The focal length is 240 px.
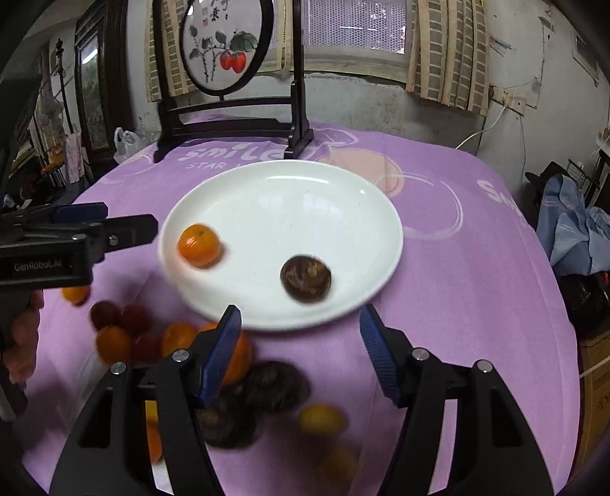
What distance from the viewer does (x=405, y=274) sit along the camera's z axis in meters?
0.215

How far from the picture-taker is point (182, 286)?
0.180 metres

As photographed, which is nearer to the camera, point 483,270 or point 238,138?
point 483,270

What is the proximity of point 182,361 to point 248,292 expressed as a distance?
13.4cm

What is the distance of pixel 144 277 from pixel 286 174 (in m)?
0.232

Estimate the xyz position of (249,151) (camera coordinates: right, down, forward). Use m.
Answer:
(-0.104, -0.192, 0.424)

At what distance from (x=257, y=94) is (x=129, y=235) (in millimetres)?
1107

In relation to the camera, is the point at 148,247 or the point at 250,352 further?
the point at 148,247

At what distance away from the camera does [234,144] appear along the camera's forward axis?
459 mm

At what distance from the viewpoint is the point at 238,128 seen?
0.441 metres

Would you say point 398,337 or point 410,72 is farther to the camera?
point 410,72

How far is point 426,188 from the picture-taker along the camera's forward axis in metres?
0.312

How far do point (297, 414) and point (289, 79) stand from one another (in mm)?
1129

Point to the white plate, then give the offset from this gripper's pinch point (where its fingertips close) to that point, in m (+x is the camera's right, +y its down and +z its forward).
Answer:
(305, 198), offset (0.003, -0.102, 0.172)

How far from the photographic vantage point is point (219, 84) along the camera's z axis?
37.3 centimetres

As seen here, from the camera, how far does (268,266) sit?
0.739 ft

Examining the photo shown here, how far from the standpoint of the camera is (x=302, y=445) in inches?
4.61

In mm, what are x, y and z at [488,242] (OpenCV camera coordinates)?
(243, -10, 234)
